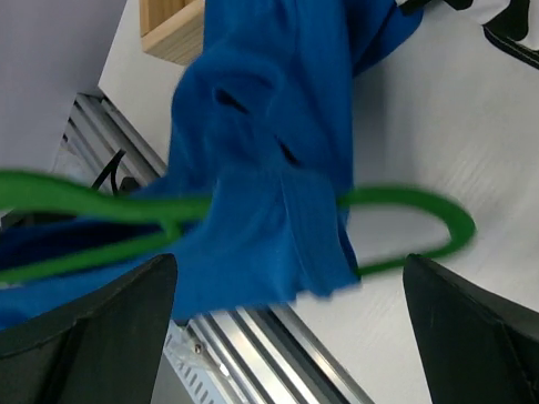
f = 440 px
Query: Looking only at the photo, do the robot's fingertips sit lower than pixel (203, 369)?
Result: No
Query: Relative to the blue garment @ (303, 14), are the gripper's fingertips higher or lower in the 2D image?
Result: Lower
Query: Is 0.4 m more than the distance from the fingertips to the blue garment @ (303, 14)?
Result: Yes
